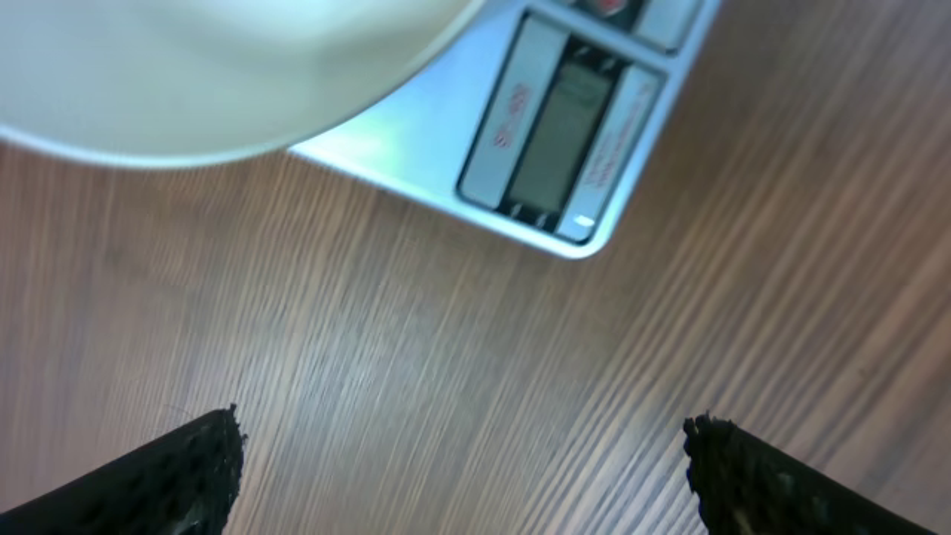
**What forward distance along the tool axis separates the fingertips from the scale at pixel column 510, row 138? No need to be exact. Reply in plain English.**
To be level with the scale at pixel column 510, row 138, the gripper must still advance 0.10 metres.

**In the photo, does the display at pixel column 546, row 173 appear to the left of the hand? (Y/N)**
N

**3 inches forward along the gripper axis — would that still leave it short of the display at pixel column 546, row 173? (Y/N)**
Y

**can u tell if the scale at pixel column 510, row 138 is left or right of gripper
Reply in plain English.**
Measured against the claw, the scale at pixel column 510, row 138 lies right.

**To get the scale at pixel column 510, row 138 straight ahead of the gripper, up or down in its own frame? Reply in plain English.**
To aim directly at the scale at pixel column 510, row 138, the end effector must shift, in its own frame, up.

